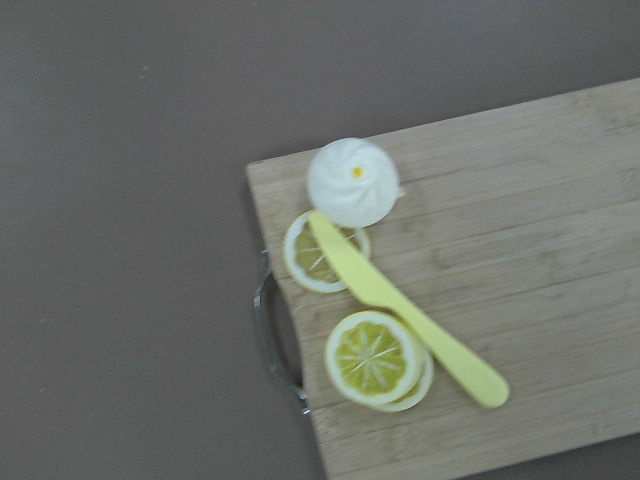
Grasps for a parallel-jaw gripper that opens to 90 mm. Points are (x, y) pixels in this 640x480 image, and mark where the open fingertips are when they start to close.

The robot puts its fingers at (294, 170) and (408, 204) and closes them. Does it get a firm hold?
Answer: Yes

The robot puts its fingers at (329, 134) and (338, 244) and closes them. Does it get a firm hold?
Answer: Yes

